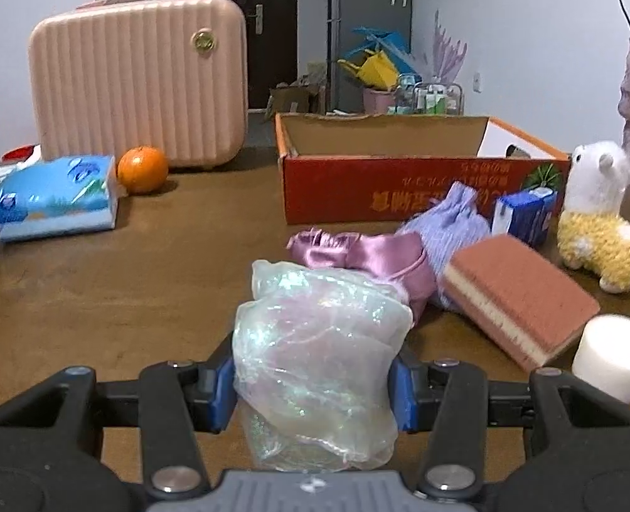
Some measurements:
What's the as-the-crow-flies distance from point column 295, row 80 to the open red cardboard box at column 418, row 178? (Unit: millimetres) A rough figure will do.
4595 mm
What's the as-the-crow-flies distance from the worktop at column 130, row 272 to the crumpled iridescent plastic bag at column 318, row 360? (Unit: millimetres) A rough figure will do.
315 mm
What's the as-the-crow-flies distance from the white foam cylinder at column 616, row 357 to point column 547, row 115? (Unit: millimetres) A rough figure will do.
1354 mm
